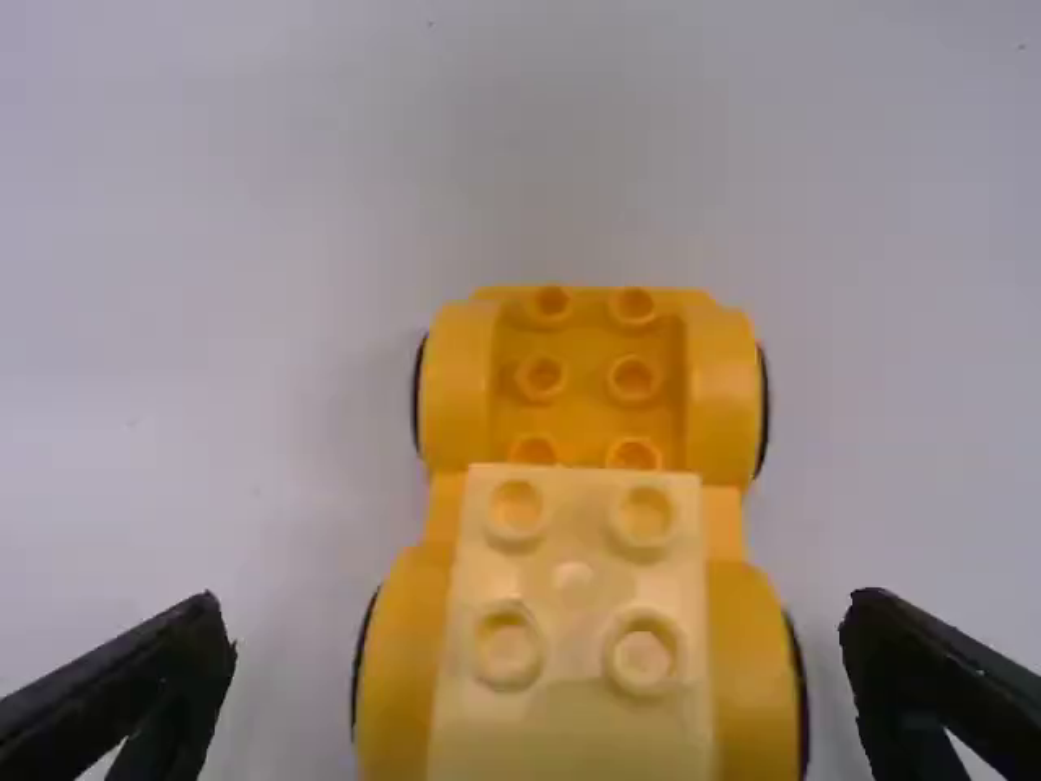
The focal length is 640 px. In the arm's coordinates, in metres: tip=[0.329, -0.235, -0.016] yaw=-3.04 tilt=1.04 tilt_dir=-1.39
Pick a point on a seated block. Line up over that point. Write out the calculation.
Seated block: pixel (573, 635)
Where the gripper would land: (537, 627)
Error right in the image ≈ 0.006 m
Error up in the image ≈ -0.006 m
Image right, in the arm's axes = (cos(yaw), sin(yaw)) = (cos(-3.04), sin(-3.04)) = (-0.995, -0.101)
Image up, in the arm's axes = (-sin(yaw), cos(yaw)) = (0.101, -0.995)
Move = error right · image right + error up · image up = 0.006 · (-0.995, -0.101) + (-0.006) · (0.101, -0.995) = (-0.007, 0.005) m
Target = tip + move = (0.329, -0.235) + (-0.007, 0.005) = (0.322, -0.230) m
Distance to move = √((-0.007)² + 0.005²) = 0.009 m
Lined up before the move (within 0.02 m)? 0.009 < 0.02, so yes
